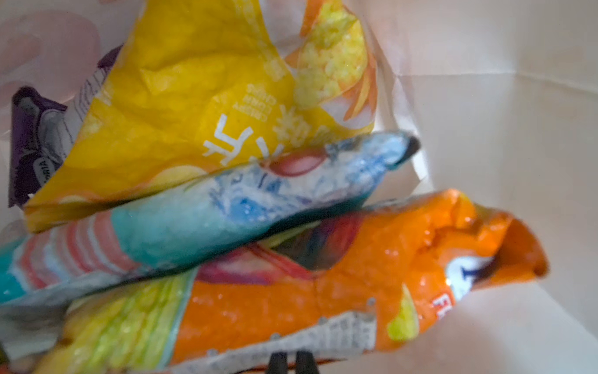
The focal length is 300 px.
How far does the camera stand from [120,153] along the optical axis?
0.260 feet

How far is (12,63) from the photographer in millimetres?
102

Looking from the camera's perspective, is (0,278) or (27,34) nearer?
(0,278)

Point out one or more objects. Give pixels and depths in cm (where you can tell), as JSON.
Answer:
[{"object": "teal packet", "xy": [190, 215], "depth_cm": 7.8}, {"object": "purple packet", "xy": [30, 138]}, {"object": "orange packet", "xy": [282, 298], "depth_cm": 7.5}, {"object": "yellow packet", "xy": [227, 70], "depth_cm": 8.2}]

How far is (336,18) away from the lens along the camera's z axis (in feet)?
0.28

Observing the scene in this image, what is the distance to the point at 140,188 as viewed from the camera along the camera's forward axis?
83 millimetres

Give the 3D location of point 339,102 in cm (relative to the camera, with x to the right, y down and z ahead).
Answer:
(1.3, -2.5, 9.3)

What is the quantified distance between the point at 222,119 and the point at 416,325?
74mm

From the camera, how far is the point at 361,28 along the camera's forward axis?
3.52 inches

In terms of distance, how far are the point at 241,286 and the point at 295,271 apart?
14mm

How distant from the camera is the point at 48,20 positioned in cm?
9.3

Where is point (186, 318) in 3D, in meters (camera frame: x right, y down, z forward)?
(-0.028, 0.031, 0.072)

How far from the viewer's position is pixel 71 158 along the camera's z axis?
77 millimetres

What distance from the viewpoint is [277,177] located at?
0.08 metres

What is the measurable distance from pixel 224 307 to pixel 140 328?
0.070ft

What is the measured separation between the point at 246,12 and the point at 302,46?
0.059 feet
